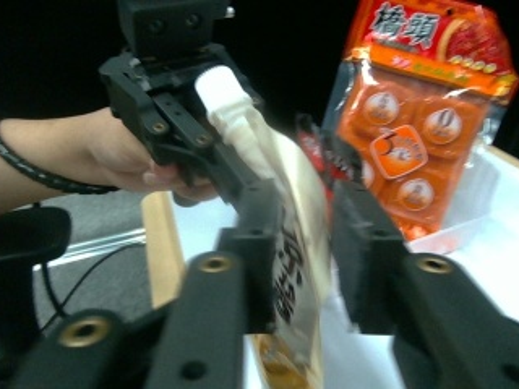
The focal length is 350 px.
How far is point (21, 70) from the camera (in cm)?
74.8
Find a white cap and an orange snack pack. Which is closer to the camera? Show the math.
White cap: at (218, 85), depth ≈ 14.9 cm
Orange snack pack: at (425, 85), depth ≈ 38.1 cm
Comparison: 14.9 < 38.1
Closer: white cap
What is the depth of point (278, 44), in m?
0.92
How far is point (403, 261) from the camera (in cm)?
7.5
